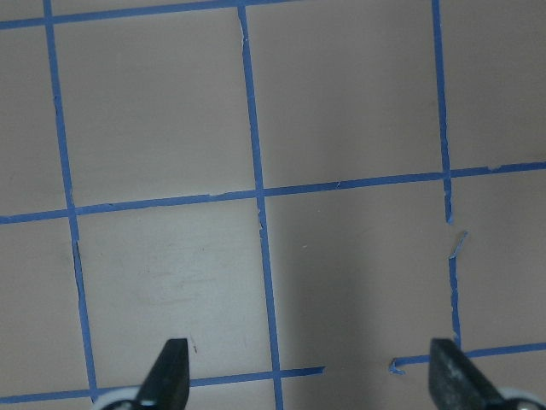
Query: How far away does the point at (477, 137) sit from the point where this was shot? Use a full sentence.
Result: Judging by eye, the point at (477, 137) is 50.8 centimeters from the camera.
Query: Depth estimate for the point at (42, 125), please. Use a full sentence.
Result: The distance from the camera to the point at (42, 125) is 49.8 centimeters.
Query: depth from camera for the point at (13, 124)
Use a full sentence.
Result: The point at (13, 124) sits 49.7 centimeters from the camera.
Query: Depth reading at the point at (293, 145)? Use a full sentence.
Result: In camera coordinates, the point at (293, 145) has a depth of 50.5 centimeters.
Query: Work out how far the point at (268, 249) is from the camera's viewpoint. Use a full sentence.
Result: The image puts the point at (268, 249) at a depth of 51.3 centimeters.
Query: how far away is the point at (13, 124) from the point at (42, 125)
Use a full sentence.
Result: The segment joining the point at (42, 125) and the point at (13, 124) has a length of 3.7 centimeters.
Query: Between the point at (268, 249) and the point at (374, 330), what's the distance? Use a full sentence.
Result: The straight-line distance between the point at (268, 249) and the point at (374, 330) is 17.8 centimeters.
